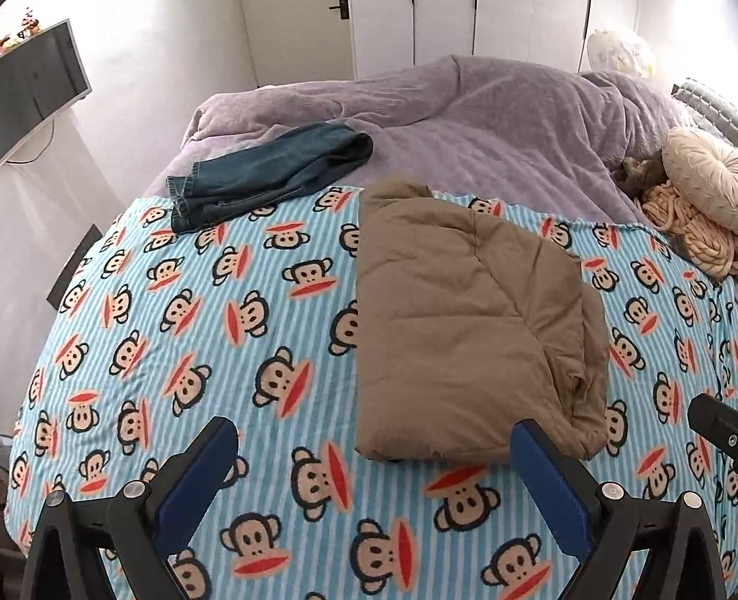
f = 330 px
Where in the image can you see the purple duvet? It may not be in the frame, in which case answer "n/a". <475, 117>
Locate the tan quilted jacket and estimate the distance from the camera (centimetres). It may not be in the frame, in which case answer "n/a". <467, 324>, 30 cm
How far back from the lens is the spot at <175, 256>? Give it in centimetres. Roughly 53 cm from the viewpoint.
Now find how far the blue striped monkey-print blanket @ <210, 335> is from the spot at <217, 81>. Give it in centimetres. It may not be in the frame, in which case answer "n/a". Best guess: 240 cm.
